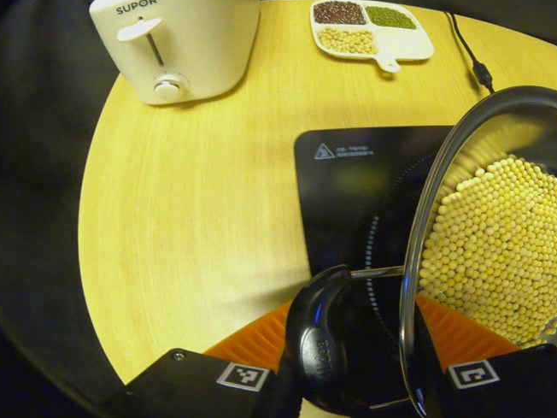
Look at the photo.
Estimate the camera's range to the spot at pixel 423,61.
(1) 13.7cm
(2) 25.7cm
2
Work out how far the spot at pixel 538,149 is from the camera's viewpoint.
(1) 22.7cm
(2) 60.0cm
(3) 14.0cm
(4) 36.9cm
3
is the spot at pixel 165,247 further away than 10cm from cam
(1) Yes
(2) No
1
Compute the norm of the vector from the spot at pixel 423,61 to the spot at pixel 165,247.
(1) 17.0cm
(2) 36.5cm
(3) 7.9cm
2
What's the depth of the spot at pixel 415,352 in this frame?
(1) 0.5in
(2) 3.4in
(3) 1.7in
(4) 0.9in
2
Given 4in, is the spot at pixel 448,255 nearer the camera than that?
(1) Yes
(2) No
2
